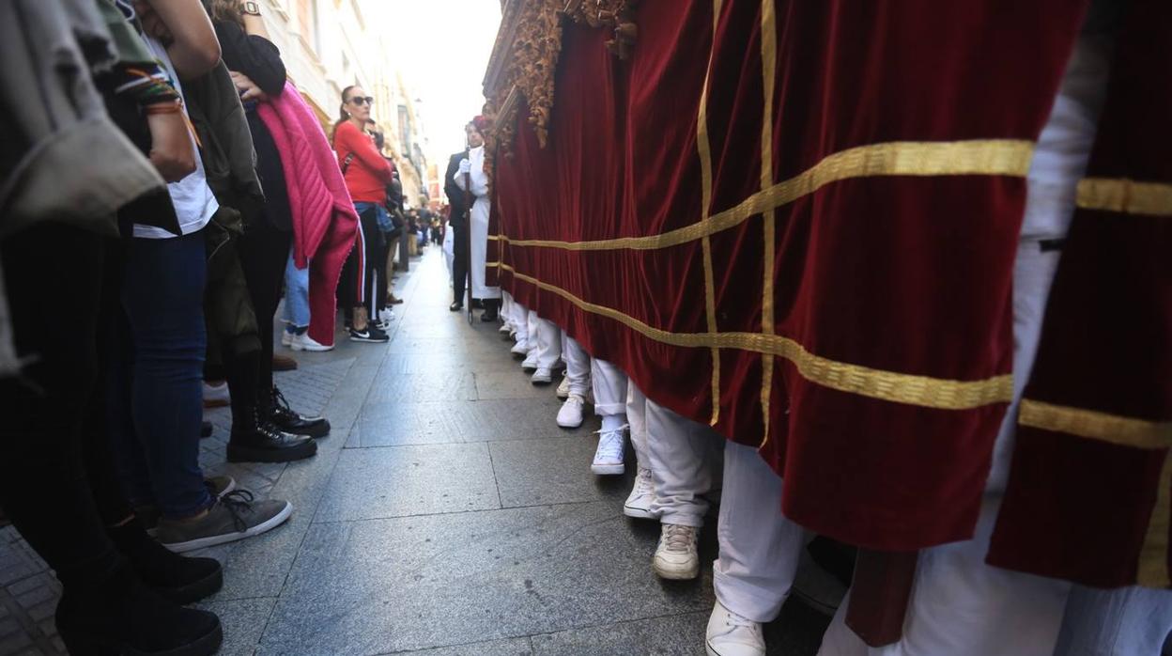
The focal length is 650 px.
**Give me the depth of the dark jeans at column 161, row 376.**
1.159 m.

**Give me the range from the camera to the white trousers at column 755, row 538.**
1.003 m.

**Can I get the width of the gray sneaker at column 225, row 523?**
0.088 m.

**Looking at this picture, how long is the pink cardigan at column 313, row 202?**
0.678 m.

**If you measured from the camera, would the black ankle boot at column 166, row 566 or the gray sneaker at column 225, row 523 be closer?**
The black ankle boot.

